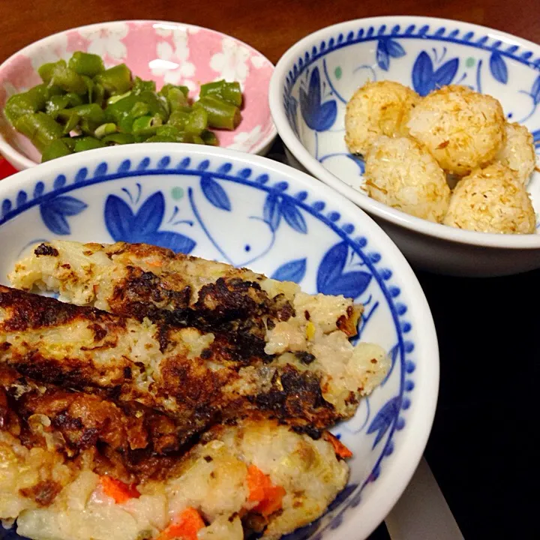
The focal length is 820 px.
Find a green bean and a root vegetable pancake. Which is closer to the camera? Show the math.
Green bean: pixel (39, 129), depth ≈ 36.0 cm
Root vegetable pancake: pixel (178, 289), depth ≈ 26.3 cm
Comparison: 26.3 < 36.0
Answer: root vegetable pancake
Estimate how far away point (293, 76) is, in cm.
34.3
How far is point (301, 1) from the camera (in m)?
0.460
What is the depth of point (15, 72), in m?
0.385
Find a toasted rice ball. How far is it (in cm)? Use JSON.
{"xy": [459, 127], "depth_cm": 32.1}
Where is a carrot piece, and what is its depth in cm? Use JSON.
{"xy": [263, 492], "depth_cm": 22.4}
